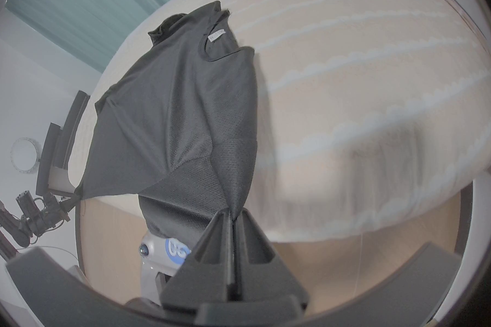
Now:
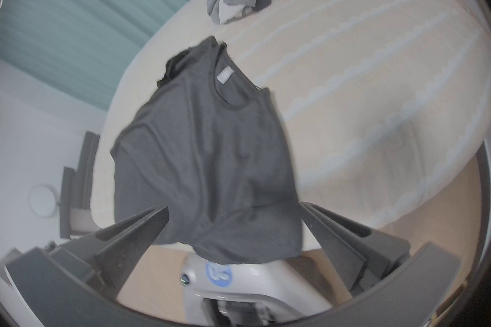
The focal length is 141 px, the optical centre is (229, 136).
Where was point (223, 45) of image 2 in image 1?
[226, 12]
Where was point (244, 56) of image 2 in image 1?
[246, 26]
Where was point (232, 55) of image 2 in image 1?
[234, 25]
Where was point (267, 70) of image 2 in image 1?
[266, 40]
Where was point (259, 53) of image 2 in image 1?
[262, 25]
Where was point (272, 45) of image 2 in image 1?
[278, 20]
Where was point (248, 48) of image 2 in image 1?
[253, 19]
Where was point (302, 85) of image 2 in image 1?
[299, 59]
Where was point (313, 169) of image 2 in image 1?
[293, 146]
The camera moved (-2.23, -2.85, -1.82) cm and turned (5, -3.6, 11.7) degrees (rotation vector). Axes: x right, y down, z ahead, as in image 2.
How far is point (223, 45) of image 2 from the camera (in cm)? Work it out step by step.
Same point in image 1: (226, 12)
Lens distortion: too large to triangulate
Depth ≈ 27.5 cm
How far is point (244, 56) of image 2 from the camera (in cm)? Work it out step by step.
Same point in image 1: (246, 26)
Lens distortion: too large to triangulate
Depth ≈ 24.2 cm
